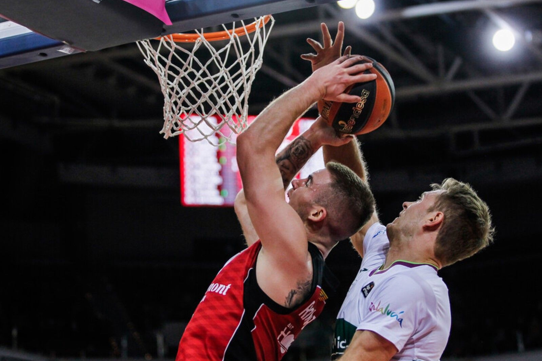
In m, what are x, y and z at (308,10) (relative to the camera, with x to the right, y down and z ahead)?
(0.55, -2.48, 11.12)

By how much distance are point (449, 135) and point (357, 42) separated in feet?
16.0

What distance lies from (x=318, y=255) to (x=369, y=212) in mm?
284

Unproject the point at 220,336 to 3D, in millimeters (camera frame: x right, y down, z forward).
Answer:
(-177, 547, 2704)

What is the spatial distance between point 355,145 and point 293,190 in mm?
583

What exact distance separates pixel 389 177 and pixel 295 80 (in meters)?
4.98

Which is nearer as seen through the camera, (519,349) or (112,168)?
(519,349)

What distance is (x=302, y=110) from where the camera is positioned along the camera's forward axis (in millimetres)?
2723

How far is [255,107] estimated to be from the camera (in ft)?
46.4

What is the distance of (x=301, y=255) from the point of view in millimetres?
2609

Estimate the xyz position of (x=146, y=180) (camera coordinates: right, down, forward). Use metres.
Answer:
(-2.55, 0.00, 15.80)

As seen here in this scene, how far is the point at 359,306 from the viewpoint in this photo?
2.81m

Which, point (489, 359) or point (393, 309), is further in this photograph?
point (489, 359)

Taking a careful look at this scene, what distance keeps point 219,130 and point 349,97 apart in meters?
1.32

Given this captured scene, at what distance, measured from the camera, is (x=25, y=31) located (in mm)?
3075

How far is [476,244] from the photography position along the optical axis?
2824mm

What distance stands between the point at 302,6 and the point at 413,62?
9.17 meters

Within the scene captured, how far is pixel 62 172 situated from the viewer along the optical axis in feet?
50.0

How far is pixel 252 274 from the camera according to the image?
276 cm

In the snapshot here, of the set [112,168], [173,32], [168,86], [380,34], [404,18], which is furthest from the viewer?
[112,168]

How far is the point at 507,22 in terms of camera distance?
9.70 m

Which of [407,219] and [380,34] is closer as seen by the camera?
[407,219]

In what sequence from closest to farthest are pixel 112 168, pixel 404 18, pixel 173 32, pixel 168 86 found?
pixel 173 32, pixel 168 86, pixel 404 18, pixel 112 168
